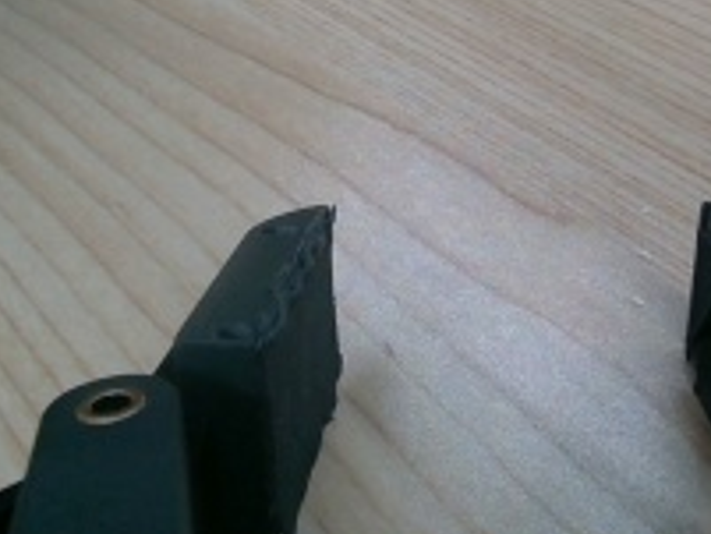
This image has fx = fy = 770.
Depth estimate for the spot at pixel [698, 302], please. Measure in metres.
About 0.087 metres from the camera.
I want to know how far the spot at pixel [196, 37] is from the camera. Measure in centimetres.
The camera is 16.1 centimetres from the spot at pixel [196, 37].
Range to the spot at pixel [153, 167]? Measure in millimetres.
Depth: 145 millimetres.
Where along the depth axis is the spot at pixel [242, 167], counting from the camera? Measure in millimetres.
Around 141 millimetres.
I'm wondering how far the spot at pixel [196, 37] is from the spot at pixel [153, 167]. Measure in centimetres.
It comes to 3.3 centimetres.
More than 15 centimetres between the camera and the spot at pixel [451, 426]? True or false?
False
